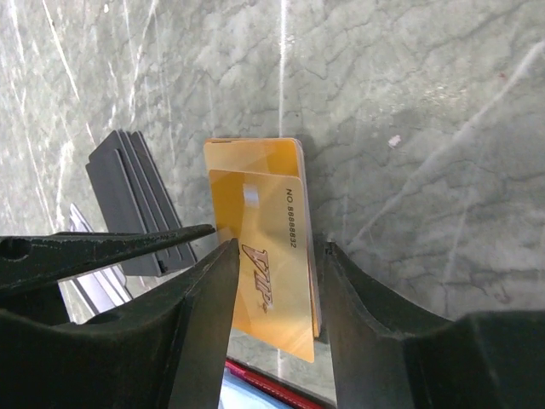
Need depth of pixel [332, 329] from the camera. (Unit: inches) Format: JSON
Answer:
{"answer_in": 4.4}
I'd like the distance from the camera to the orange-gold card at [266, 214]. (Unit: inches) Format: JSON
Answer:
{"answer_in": 6.2}
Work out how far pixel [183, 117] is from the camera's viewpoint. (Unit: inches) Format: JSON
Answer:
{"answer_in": 7.5}
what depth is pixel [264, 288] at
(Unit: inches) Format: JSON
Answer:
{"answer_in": 6.8}
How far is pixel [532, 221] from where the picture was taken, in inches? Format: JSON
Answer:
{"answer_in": 4.0}
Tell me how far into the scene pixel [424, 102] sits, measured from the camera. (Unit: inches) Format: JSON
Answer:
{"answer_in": 4.4}
